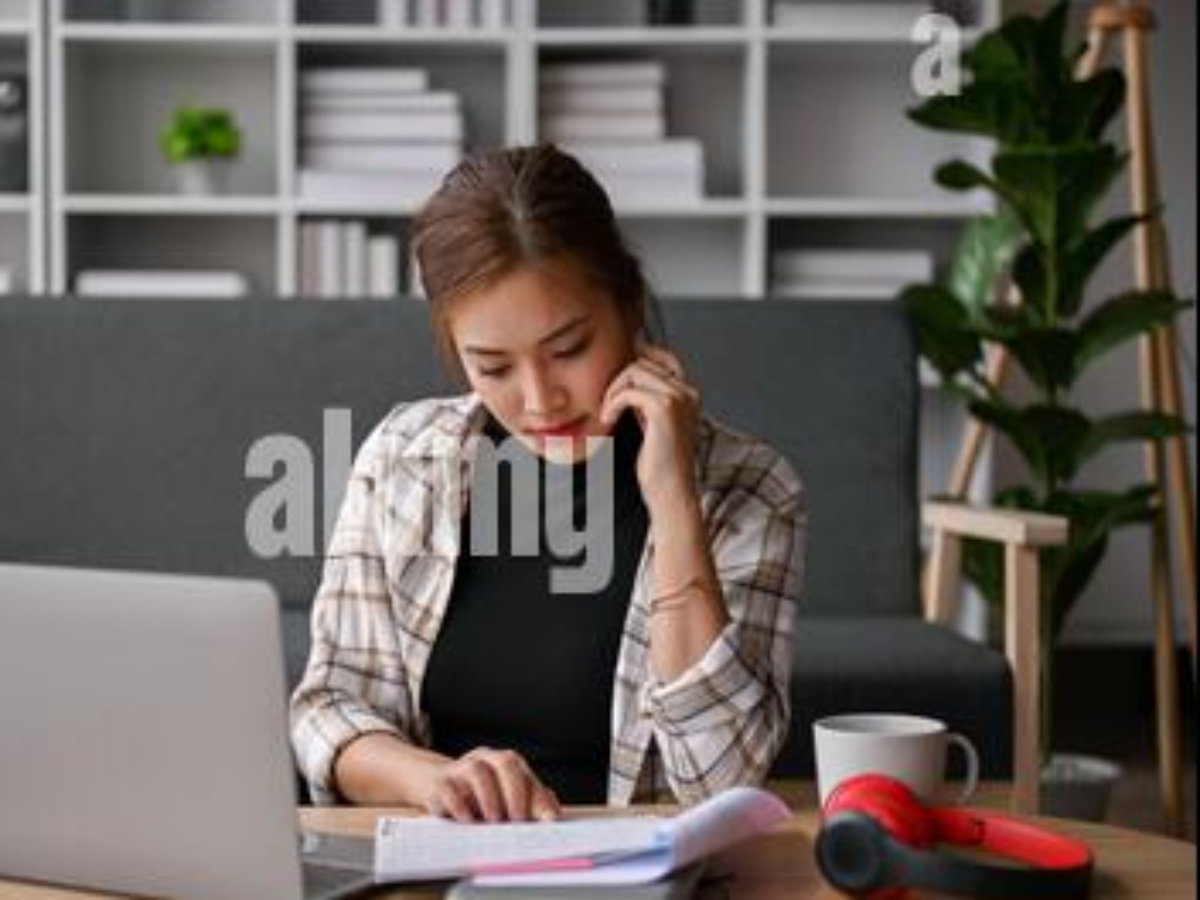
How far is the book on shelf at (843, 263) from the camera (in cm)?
330.1
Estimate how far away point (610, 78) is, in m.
3.315
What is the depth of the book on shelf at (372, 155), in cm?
331.1
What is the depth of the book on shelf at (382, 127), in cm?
330.3
